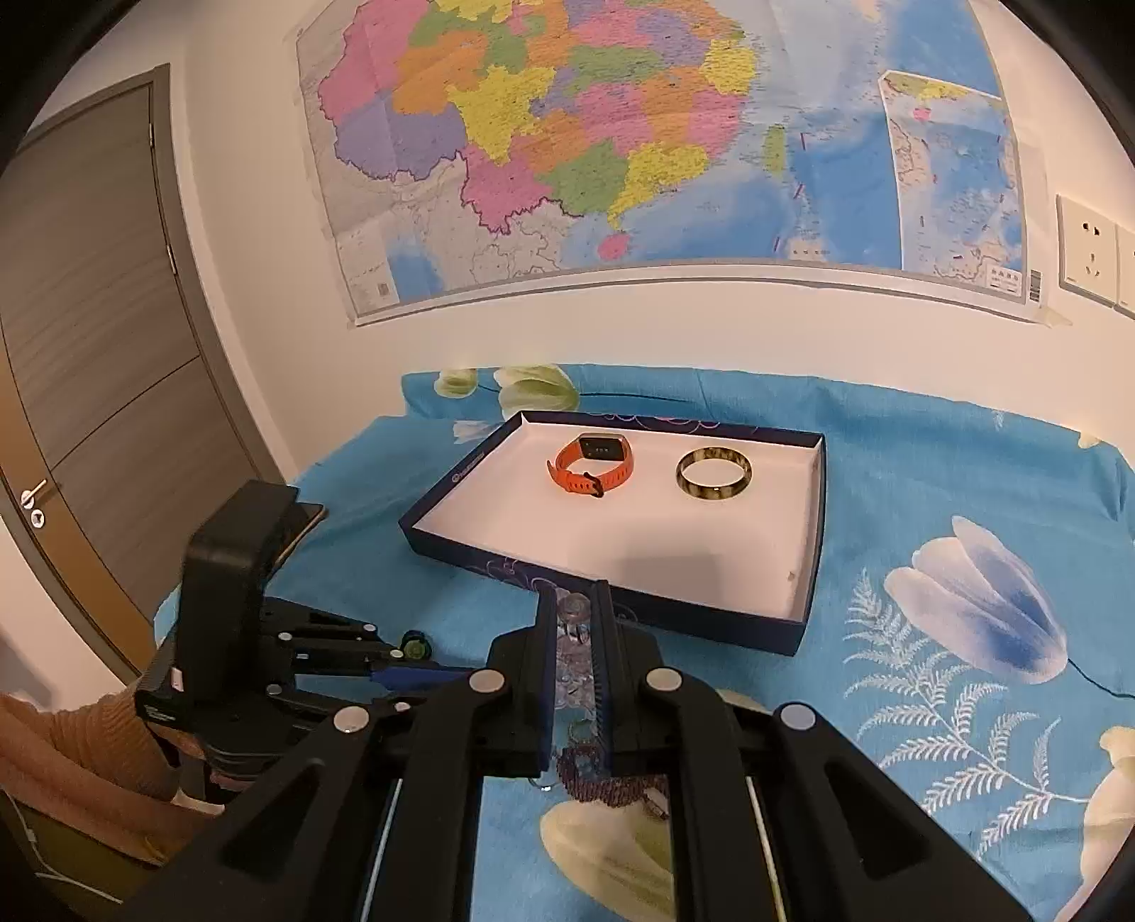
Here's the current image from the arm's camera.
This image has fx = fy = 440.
Jaw opening for the orange watch, in cm? A rough figure will do. Don't use digits.

Seven centimetres

Estimate the camera's range to the orange watch. Answer in cm. A rough figure will do. Don't use digits.

Thirty-nine centimetres

